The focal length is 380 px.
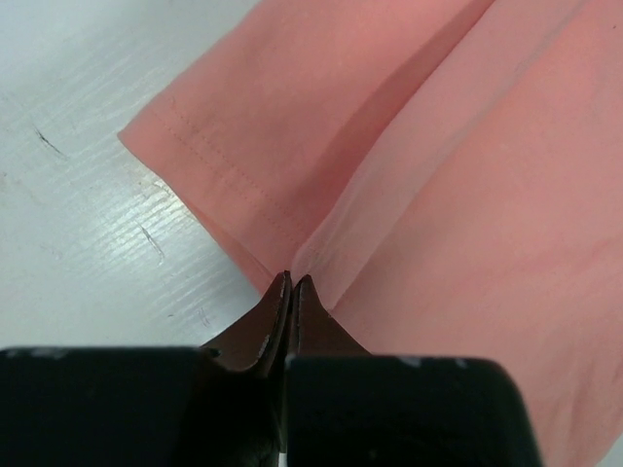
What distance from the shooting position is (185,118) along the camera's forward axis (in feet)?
0.53

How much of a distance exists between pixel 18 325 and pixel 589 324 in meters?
0.28

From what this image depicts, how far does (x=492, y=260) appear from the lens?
192mm

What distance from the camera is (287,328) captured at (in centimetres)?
9.2

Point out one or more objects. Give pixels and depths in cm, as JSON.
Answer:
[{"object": "pink cloth", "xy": [438, 195], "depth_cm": 18.5}]

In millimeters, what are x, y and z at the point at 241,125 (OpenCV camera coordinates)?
(-30, -48, 167)

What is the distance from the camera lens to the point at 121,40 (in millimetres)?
152

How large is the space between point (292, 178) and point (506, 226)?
4.31 inches

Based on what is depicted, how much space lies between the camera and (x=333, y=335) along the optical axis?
0.282ft

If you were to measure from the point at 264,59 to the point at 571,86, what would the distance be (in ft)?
0.49

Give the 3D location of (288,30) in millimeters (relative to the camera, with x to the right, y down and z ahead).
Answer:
(-9, -88, 162)

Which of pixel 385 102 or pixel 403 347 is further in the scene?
pixel 403 347

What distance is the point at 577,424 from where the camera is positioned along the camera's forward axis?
0.686ft

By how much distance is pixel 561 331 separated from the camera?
20.2 cm

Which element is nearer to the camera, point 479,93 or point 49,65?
point 49,65

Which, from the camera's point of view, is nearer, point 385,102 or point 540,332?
point 385,102

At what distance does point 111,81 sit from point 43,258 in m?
0.08

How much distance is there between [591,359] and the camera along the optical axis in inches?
8.09
